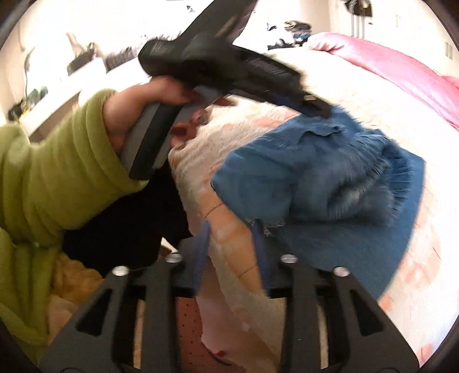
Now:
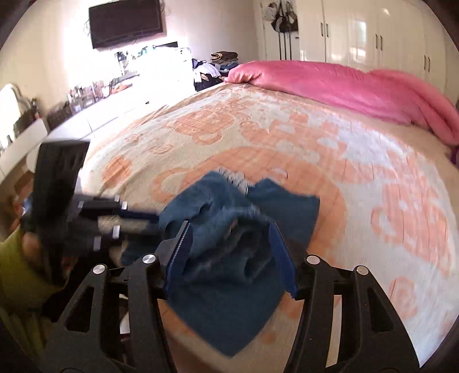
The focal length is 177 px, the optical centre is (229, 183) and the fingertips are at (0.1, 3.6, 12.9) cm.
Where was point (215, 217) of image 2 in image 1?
[359, 140]
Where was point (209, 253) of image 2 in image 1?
[359, 181]
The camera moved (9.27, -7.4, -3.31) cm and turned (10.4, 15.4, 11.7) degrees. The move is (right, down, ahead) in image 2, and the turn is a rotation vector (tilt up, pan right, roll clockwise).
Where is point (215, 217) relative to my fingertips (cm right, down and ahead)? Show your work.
Same point in image 1: (359, 140)
Lens distortion: too large to triangulate
Depth by eye ≈ 19.9 cm
Right of the camera = (x - centre x) × depth / focal length = (215 - 229) × 19.9 / 177 = -1.6 cm
Down from the camera = (y - centre y) × depth / focal length = (217 - 183) × 19.9 / 177 = 3.8 cm
Offset = (right, down, depth) - fingertips = (-1.6, 3.8, 19.9) - (0.1, 3.6, 12.9) = (-1.7, 0.2, 7.0) cm
Between the fingers? no
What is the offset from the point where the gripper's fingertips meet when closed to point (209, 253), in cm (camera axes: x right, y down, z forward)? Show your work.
Same point in image 1: (359, 181)
Lens distortion: too large to triangulate
Depth by eye ≈ 17.1 cm
Right of the camera ≈ -2.1 cm
Down from the camera ≈ 7.3 cm
Offset = (right, down, depth) - fingertips = (-2.1, 7.3, 17.1) - (0.1, 3.6, 12.9) = (-2.2, 3.7, 4.2) cm
Between the fingers? no
